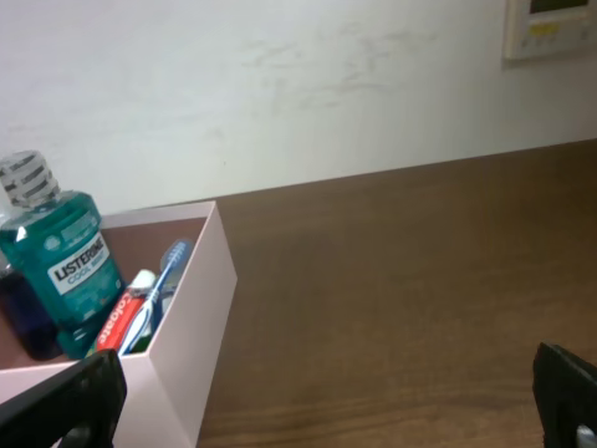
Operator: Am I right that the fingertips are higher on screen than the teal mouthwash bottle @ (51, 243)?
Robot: no
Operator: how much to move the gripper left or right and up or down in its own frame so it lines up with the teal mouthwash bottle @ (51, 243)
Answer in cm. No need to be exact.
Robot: left 20 cm, then down 7 cm
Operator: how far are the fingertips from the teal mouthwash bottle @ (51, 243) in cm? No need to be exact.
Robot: 29 cm
